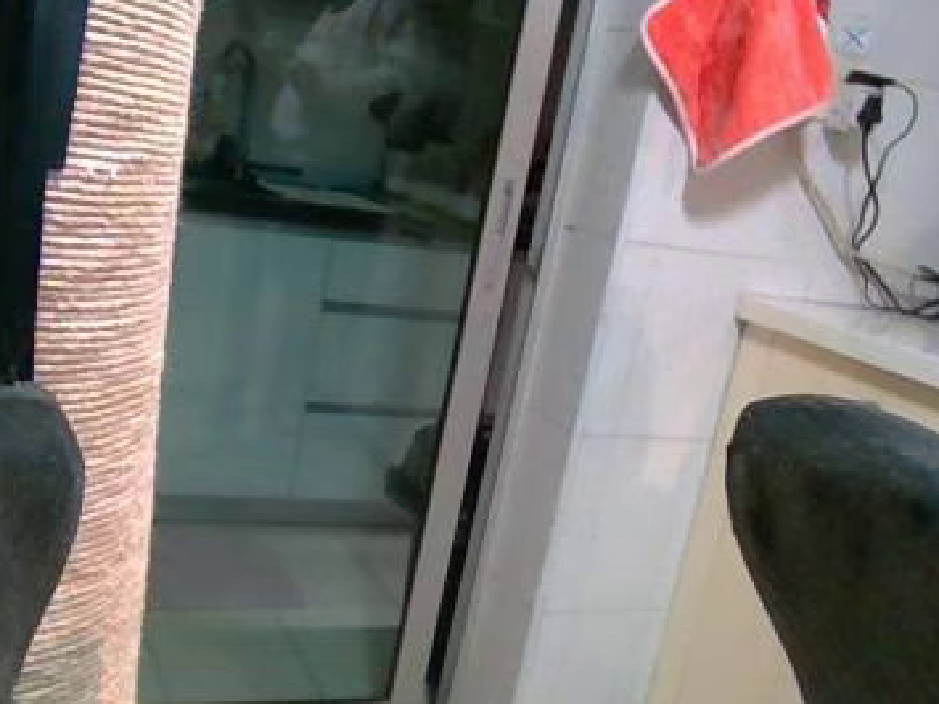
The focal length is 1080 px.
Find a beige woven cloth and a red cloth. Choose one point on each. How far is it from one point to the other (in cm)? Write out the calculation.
Beige woven cloth: at (101, 361), depth ≈ 15.2 cm
Red cloth: at (736, 38), depth ≈ 118.4 cm
Gap across the image ≈ 59.6 cm
Depth gap = 118.4 - 15.2 = 103.2 cm
Straight-line distance = sqrt(gap across the image^2 + depth gap^2) = sqrt(59.6^2 + 103.2^2) = 119.2 cm
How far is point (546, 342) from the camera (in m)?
1.355
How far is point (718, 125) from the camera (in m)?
1.209
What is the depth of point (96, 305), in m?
0.150
